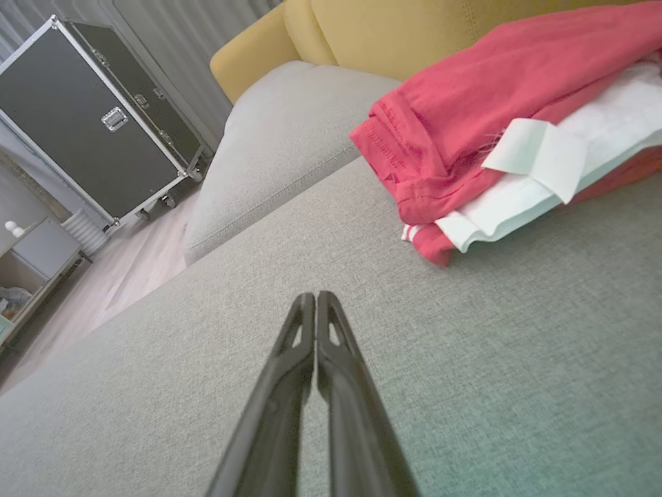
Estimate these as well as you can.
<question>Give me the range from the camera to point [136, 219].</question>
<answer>120.6 inches from the camera.</answer>
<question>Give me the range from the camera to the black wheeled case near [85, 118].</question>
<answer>86.4 inches from the camera.</answer>
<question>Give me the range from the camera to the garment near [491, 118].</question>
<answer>7.7 inches from the camera.</answer>
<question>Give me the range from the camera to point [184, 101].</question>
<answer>129.1 inches from the camera.</answer>
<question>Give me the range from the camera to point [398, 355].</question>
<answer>6.6 inches from the camera.</answer>
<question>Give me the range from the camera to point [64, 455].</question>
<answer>9.2 inches from the camera.</answer>
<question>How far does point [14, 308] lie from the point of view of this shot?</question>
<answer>81.5 inches.</answer>
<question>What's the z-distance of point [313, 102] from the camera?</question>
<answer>Looks like 32.7 inches.</answer>
